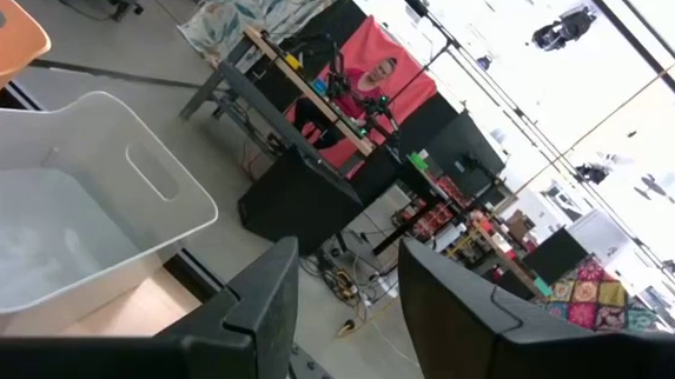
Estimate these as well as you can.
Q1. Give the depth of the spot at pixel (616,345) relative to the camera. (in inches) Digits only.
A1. 1.6

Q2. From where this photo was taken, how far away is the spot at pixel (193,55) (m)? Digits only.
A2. 4.090

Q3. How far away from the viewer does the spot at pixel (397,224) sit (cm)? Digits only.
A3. 389.6

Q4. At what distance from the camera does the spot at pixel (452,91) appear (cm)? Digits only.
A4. 362.4

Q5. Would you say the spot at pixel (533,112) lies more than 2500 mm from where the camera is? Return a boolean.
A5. True

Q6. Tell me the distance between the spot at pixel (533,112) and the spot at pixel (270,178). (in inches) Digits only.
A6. 98.3

